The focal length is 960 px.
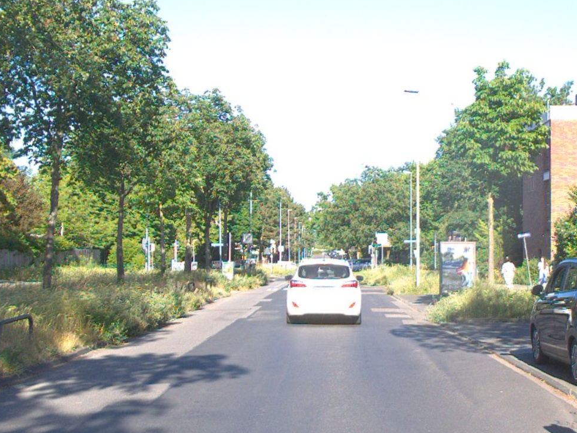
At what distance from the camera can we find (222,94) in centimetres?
5115

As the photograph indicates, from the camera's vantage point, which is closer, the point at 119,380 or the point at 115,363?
the point at 119,380

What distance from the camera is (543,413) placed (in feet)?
31.4

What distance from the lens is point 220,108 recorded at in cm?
5146

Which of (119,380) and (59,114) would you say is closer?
(119,380)

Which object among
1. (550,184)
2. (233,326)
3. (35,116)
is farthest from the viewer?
(550,184)

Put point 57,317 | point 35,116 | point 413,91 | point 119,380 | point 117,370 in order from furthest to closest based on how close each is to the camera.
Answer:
point 413,91 → point 35,116 → point 57,317 → point 117,370 → point 119,380

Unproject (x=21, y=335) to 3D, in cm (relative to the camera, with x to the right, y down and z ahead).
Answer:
(-414, 176, 1502)

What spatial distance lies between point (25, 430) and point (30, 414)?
2.85 feet

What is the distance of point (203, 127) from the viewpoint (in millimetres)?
50800

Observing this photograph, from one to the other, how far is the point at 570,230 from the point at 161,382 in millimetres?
28309

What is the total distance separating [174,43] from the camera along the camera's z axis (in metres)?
24.9

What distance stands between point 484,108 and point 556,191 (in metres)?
34.6

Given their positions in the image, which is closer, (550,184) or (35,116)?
(35,116)

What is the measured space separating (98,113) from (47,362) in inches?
387

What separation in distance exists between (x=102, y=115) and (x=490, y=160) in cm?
962

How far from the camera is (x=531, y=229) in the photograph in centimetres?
6331

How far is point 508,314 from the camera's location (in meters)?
22.8

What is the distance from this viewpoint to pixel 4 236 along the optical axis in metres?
50.1

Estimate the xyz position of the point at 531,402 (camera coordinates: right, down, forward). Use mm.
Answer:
(2666, 1944, 10350)

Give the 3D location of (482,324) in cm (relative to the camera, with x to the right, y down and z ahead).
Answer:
(456, 241, 2227)

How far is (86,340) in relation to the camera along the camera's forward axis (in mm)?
17120

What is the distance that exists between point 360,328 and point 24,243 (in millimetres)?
34449
